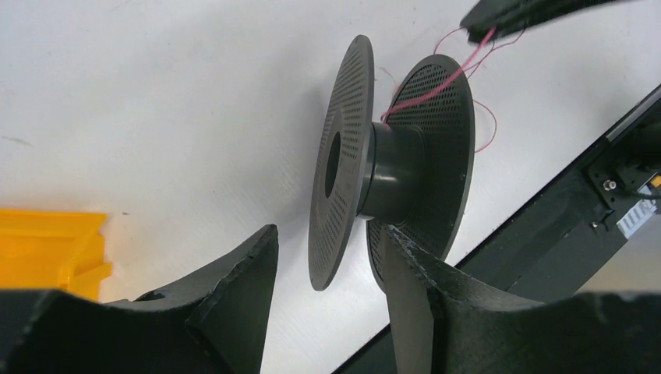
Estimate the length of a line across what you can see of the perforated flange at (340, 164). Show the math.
Real size ≈ 16.4 cm
Opposite edges: (317, 290), (365, 36)
Size in pixels = √((365 − 317)² + (290 − 36)²) = 258 px
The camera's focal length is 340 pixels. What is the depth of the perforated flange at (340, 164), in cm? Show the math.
Distance from the camera = focal length × real size / size in pixels = 340 × 16.4 / 258 = 21.6 cm
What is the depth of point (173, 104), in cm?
34.9
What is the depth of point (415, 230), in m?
0.239
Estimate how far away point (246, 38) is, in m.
0.363
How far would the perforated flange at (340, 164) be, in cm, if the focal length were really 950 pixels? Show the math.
Distance from the camera = focal length × real size / size in pixels = 950 × 16.4 / 258 = 60.4 cm
